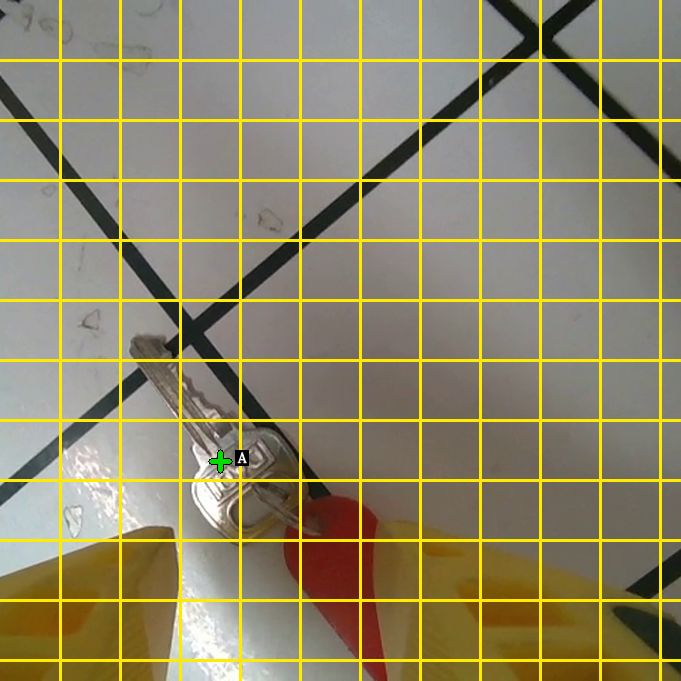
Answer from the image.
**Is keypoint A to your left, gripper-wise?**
yes

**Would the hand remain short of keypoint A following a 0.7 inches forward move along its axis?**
yes

